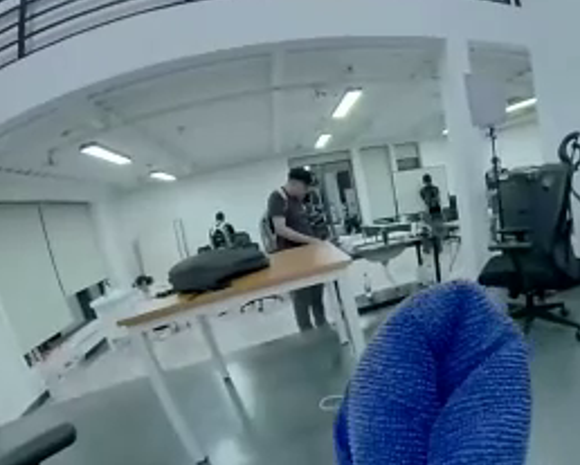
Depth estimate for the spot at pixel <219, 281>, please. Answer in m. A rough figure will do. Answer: 1.56 m.
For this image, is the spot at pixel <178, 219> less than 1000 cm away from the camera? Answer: Yes.
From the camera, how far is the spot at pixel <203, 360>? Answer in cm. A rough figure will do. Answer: 294 cm.
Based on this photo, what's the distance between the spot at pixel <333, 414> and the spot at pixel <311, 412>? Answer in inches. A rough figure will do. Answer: 6 in.
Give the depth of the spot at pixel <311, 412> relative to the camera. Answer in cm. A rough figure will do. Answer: 164 cm.
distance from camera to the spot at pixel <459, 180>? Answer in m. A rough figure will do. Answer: 2.95 m.
